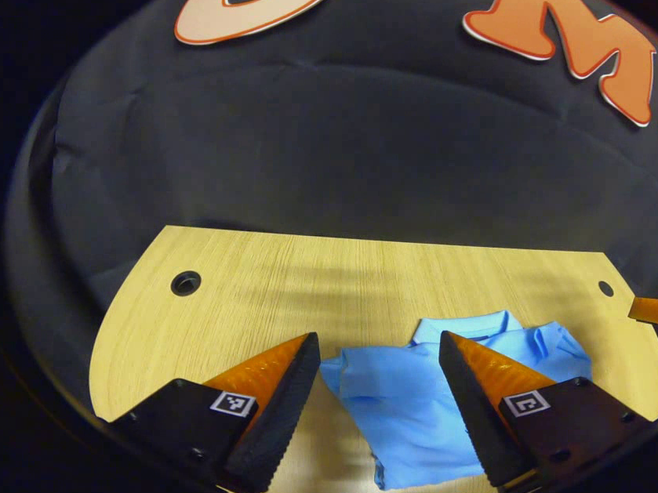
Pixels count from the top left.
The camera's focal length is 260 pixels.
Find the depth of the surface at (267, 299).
It's roughly 0.353 metres from the lens.

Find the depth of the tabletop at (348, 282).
It's roughly 0.377 metres from the lens.

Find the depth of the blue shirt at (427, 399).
It's roughly 0.220 metres from the lens.

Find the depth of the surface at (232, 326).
It's roughly 0.315 metres from the lens.

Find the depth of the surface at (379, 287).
It's roughly 0.368 metres from the lens.

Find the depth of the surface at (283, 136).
It's roughly 0.295 metres from the lens.

